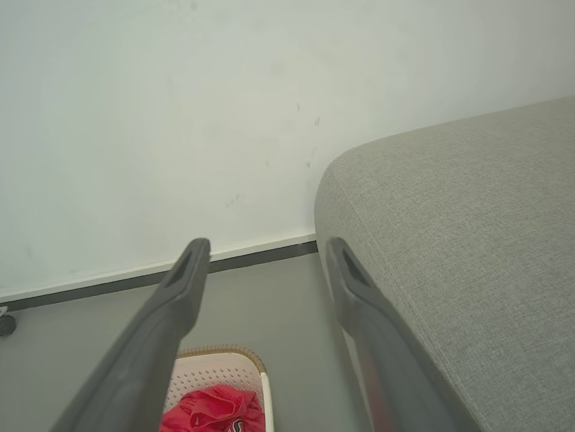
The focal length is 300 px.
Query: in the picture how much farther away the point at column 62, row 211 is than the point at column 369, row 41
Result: approx. 11.5 cm
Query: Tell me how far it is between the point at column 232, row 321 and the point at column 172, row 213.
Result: approx. 30.1 cm
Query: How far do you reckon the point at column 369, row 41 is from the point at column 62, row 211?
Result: approx. 77.8 cm
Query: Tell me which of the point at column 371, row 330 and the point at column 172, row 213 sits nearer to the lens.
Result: the point at column 371, row 330
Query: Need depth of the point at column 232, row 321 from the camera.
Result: approx. 66.6 cm
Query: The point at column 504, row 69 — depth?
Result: approx. 60.5 cm
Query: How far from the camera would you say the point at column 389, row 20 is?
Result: approx. 54.8 cm
